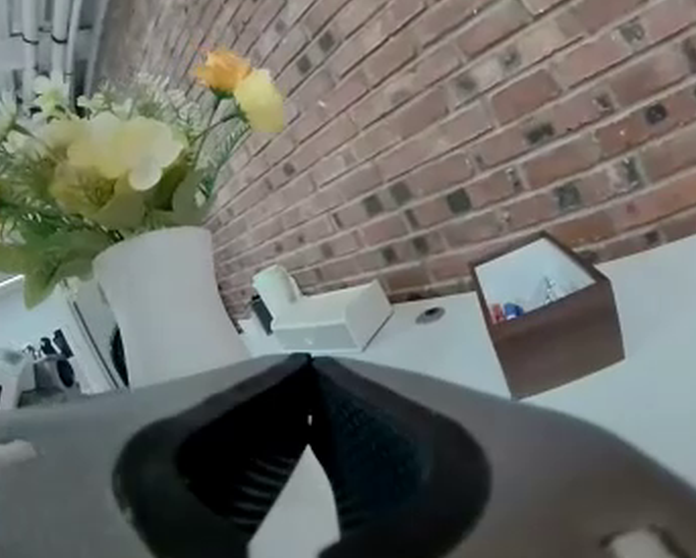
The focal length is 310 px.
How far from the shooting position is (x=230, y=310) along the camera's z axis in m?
1.386

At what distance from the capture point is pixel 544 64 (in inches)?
14.56

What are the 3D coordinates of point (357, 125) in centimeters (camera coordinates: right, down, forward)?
(2.6, -32.5, 60.1)

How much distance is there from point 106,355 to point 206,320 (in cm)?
119.9

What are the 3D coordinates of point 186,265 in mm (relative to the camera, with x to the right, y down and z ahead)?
(-93, -5, 163)

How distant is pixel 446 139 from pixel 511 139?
0.116 meters

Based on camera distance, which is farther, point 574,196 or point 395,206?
point 395,206

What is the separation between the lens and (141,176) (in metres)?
0.126

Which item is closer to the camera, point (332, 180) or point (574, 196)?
point (574, 196)

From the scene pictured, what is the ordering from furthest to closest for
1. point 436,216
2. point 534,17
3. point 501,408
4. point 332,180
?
point 332,180
point 436,216
point 534,17
point 501,408

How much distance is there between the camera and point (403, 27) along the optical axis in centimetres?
44.3

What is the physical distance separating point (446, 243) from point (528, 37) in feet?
1.322

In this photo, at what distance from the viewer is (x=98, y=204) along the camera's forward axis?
0.125 meters

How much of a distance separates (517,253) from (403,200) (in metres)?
0.260

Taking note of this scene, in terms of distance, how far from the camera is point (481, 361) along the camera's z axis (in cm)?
42.8

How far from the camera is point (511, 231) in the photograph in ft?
1.771

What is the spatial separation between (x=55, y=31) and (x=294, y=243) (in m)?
1.802

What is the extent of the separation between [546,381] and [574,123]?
14.93 inches

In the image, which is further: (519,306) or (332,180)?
(332,180)

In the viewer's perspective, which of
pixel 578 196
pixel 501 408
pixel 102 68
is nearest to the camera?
pixel 501 408

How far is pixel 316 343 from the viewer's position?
2.223ft

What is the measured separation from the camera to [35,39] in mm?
800

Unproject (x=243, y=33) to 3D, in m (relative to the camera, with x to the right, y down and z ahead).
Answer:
(-0.270, -0.652, 0.622)
